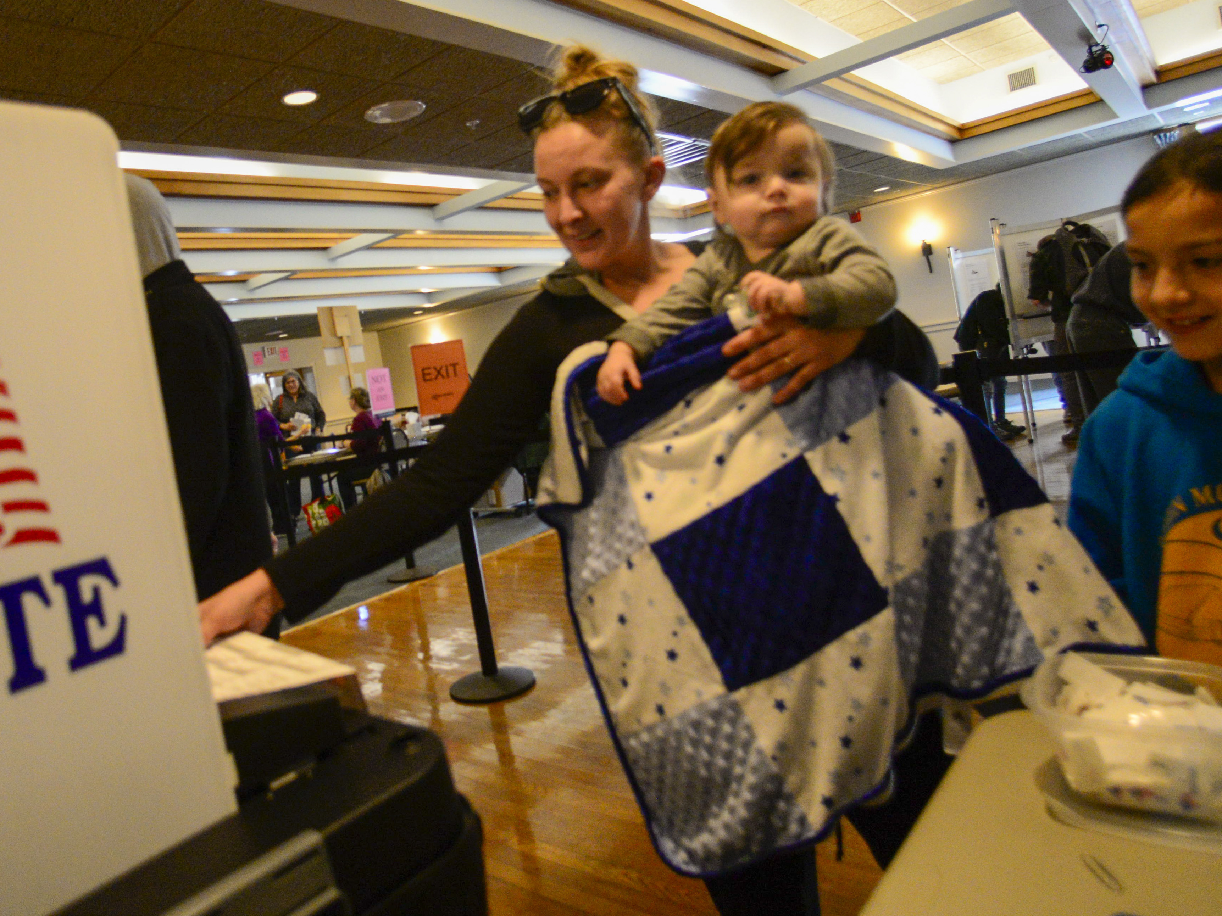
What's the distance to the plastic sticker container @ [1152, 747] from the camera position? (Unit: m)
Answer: around 0.744 m
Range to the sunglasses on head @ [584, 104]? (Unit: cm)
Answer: around 107.6 cm
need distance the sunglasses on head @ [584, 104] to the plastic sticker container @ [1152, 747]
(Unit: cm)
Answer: around 81.4 cm
